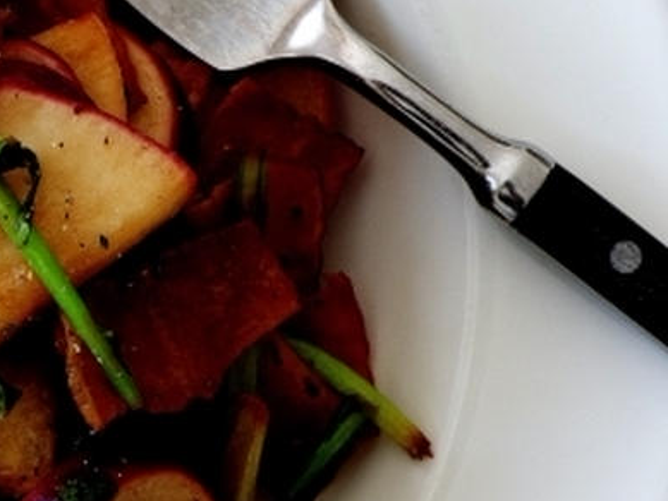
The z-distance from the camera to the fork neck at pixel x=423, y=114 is 40.8 centimetres.
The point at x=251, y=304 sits 41.6 centimetres from the camera.
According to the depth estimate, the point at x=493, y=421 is 40.8 centimetres from the camera.
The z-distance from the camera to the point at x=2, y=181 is 40.3 centimetres.
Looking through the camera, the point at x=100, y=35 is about 42.1 centimetres away.
